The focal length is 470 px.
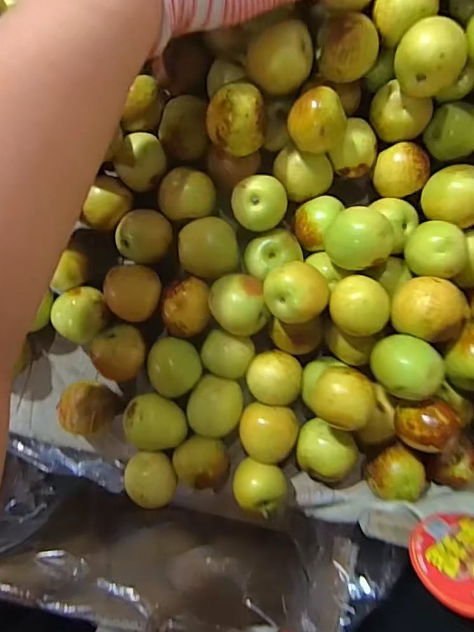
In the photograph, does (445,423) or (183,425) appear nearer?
(445,423)

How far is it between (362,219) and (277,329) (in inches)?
3.69

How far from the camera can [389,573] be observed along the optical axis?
0.394 m

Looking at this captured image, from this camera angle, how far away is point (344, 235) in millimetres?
303

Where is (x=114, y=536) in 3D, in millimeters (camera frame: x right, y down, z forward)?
(-140, 253, 542)

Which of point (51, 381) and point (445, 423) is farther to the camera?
point (51, 381)

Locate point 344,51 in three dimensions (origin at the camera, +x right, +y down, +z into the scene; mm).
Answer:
(66, -162, 290)

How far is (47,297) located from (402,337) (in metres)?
0.253

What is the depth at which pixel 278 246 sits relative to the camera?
330 millimetres

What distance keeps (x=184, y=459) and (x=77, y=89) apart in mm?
245

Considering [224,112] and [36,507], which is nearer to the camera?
[224,112]

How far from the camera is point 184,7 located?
9.77 inches

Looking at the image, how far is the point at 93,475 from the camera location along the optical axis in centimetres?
40.9

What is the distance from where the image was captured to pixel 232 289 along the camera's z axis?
1.046ft

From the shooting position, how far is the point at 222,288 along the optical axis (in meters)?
0.323

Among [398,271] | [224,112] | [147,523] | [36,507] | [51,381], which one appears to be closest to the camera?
[224,112]

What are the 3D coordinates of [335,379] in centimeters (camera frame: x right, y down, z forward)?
(6.2, 4.0, 29.8)

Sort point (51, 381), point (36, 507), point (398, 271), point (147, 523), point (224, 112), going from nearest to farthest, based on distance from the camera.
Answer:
point (224, 112) < point (398, 271) < point (51, 381) < point (36, 507) < point (147, 523)

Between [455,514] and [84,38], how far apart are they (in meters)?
0.345

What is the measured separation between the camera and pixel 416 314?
29.2 cm

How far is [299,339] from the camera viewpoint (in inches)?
13.35

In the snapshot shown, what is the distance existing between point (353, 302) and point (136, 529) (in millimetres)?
416

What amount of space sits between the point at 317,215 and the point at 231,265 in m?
0.069
